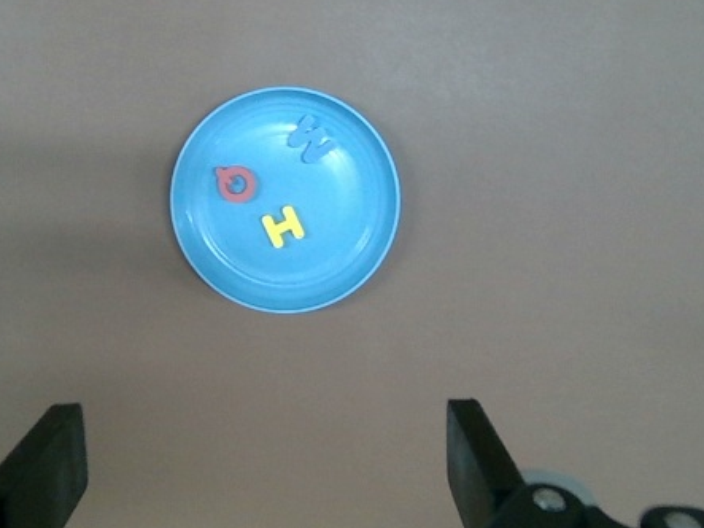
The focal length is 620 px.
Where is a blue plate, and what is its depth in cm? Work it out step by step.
Pixel: (285, 186)
Edges: (170, 200), (399, 200)
Size in pixels = 399 − 170 = 229 px
Physical size ≈ 19.8 cm
Depth = focal length × physical size / size in pixels = 620 × 19.8 / 229 = 53.6 cm
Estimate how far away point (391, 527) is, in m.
0.599
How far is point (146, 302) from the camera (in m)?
0.567
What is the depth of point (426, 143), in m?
0.549
